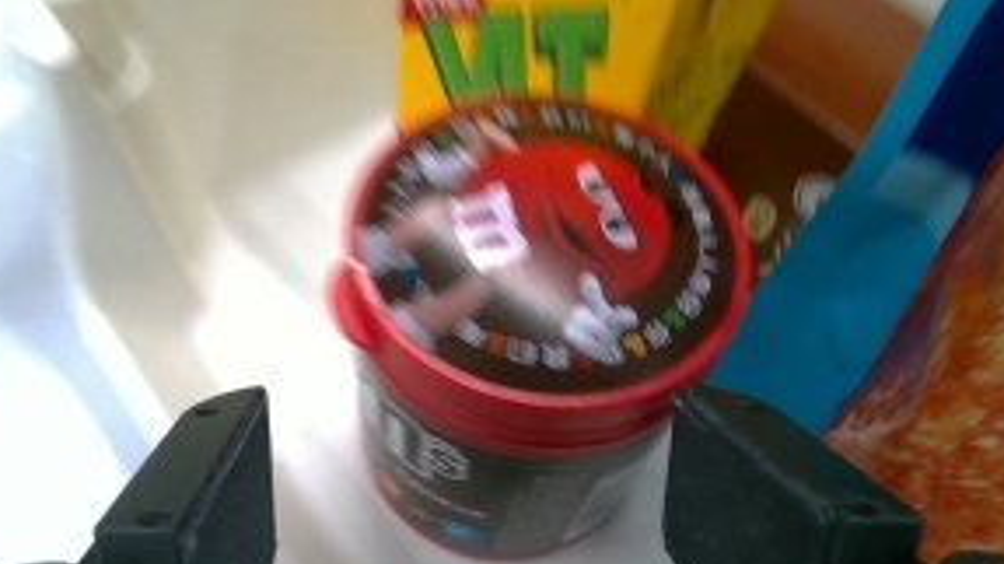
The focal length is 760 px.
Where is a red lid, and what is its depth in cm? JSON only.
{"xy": [540, 289], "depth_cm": 11.4}
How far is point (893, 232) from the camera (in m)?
0.127
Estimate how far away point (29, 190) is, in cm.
19.1
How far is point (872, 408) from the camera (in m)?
0.128
